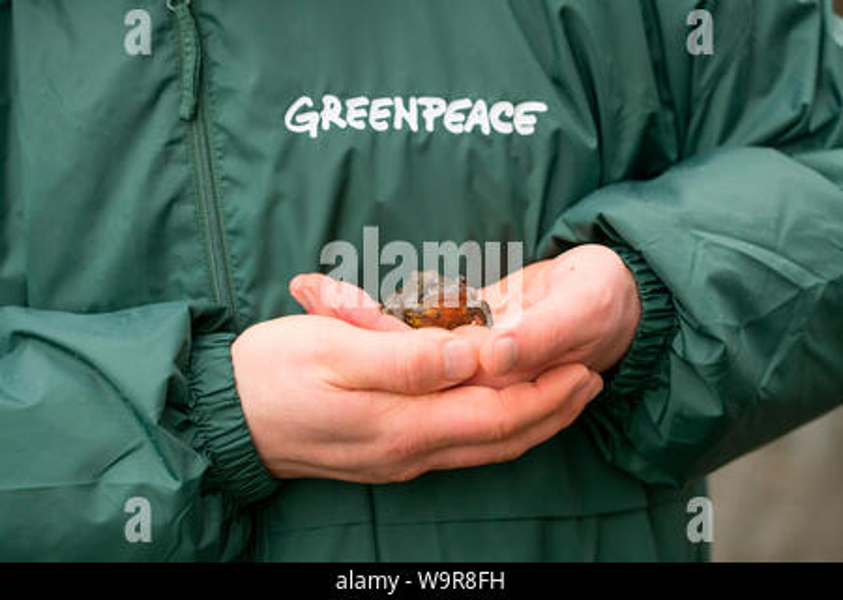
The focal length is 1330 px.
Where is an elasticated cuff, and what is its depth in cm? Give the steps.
Location: (223, 422)
Endpoints: (199, 336), (246, 503)
Apparent size = √((246 − 199)² + (503 − 336)²) = 173 px
Real size ≈ 8.4 cm
Depth = focal length × real size / apparent size = 1330 × 8.4 / 173 = 64.6 cm
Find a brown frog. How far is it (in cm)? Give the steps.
Location: (437, 302)
Endpoints: (388, 297), (489, 310)
Apparent size = √((489 − 388)² + (310 − 297)²) = 102 px
Real size ≈ 5.1 cm
Depth = focal length × real size / apparent size = 1330 × 5.1 / 102 = 66.5 cm
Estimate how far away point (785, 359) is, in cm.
65.4
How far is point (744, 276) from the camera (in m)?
0.645
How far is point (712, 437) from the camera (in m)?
0.658
